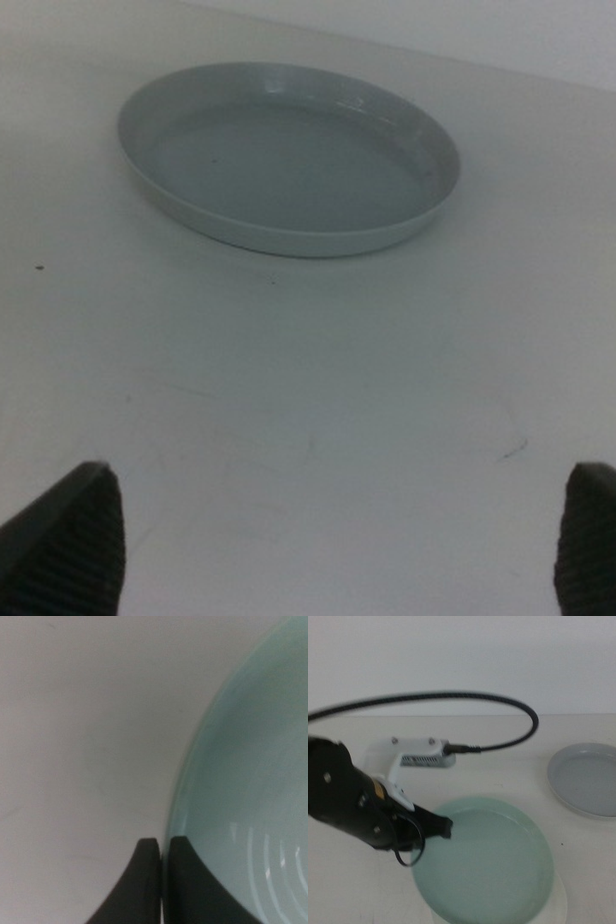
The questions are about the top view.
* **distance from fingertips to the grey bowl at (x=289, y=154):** 0.342 metres
